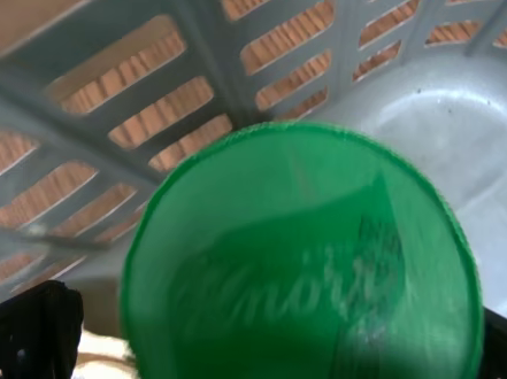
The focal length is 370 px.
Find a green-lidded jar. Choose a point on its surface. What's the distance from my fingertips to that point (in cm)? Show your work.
Where the fingertips would meet: at (248, 305), depth ≈ 9.5 cm
Green-lidded jar: at (300, 276), depth ≈ 6.8 cm
Ahead = object depth − fingertip depth = 6.8 − 9.5 = -2.7 cm
Right of the fingertips ≈ 1.0 cm
Down from the fingertips ≈ -1.5 cm
Straight-line distance = √(ahead² + right² + down²) = √((-2.7)² + 1.0² + (-1.5)²) = 3.2 cm
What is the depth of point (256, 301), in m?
0.068
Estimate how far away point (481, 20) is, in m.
0.126
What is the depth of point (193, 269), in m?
0.071
